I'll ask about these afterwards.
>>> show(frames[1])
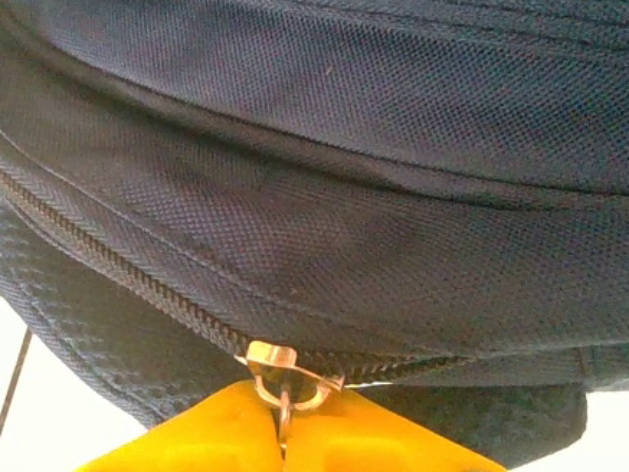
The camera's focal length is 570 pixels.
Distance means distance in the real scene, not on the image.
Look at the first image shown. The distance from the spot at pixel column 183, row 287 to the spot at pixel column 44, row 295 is 0.052 meters.
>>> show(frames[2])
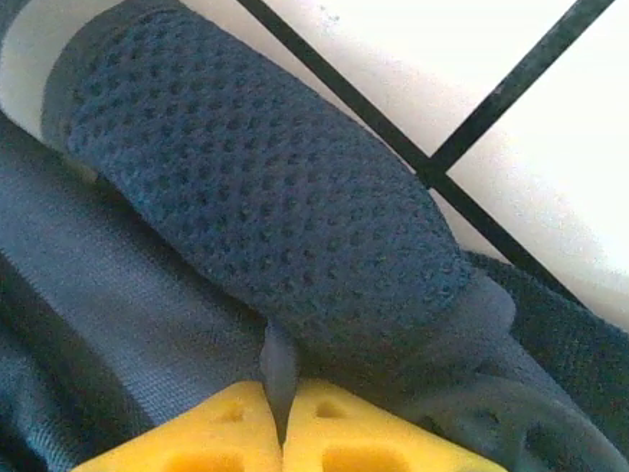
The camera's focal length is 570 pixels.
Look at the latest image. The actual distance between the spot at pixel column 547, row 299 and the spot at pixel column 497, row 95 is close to 0.035 meters.
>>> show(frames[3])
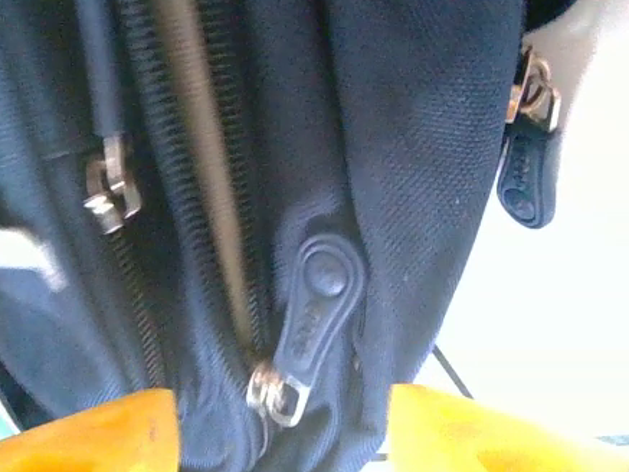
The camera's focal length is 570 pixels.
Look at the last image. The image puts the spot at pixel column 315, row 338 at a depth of 0.106 meters.
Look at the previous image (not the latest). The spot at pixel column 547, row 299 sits 0.099 meters from the camera.
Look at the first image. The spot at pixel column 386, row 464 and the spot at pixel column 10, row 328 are 0.187 meters apart.
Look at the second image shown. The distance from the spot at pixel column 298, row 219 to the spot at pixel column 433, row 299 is 0.023 meters.
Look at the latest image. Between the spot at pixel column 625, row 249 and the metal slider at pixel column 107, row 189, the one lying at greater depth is the spot at pixel column 625, row 249.
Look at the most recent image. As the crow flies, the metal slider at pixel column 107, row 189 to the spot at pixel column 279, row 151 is 0.030 meters.
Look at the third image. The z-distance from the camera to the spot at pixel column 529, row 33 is 0.117 meters.
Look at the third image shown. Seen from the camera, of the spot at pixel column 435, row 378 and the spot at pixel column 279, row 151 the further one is the spot at pixel column 435, row 378.
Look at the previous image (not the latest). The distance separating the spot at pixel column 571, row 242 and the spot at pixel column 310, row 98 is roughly 0.050 meters.
